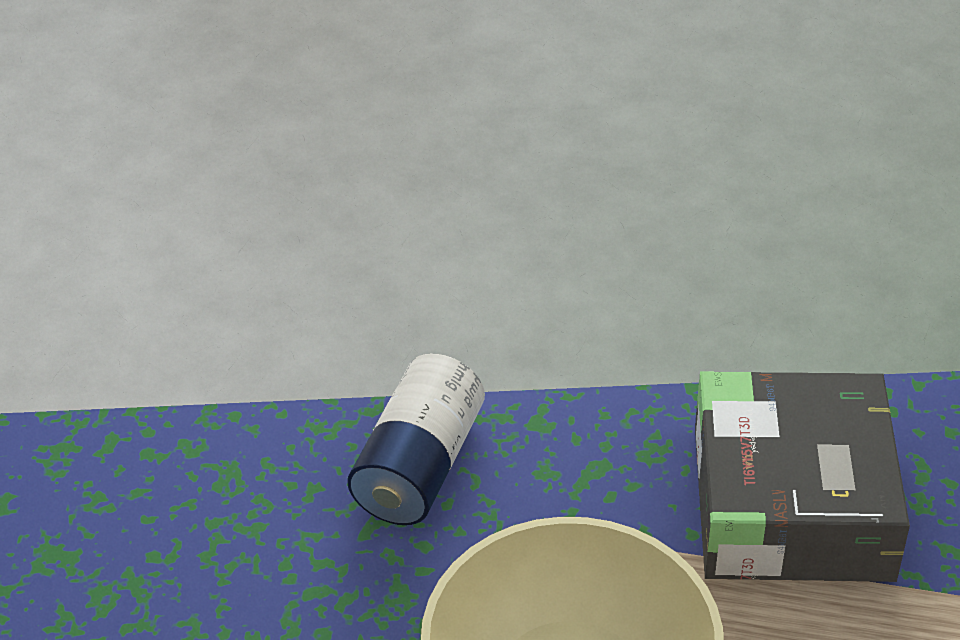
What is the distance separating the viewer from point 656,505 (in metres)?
0.679

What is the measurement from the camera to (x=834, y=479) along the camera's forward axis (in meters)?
0.642

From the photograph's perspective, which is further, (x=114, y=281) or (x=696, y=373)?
(x=114, y=281)

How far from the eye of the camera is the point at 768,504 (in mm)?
634

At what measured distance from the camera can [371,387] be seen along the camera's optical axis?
6.101 ft

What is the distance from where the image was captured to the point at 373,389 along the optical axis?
1858 mm

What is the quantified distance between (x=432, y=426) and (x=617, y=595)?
9.5cm

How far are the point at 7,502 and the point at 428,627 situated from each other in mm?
190

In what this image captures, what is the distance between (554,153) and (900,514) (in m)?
1.522

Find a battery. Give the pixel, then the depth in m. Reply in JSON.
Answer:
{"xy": [416, 440], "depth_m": 0.663}

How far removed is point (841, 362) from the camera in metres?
1.870

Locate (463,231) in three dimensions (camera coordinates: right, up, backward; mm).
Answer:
(-19, 101, -2031)

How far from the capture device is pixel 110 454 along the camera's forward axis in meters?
0.704

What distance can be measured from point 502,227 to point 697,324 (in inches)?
10.40

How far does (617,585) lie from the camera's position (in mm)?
635

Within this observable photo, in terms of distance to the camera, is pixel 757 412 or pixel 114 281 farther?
pixel 114 281

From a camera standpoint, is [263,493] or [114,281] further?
[114,281]

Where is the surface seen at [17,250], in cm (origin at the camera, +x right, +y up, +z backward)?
(-52.6, 7.9, -202.5)
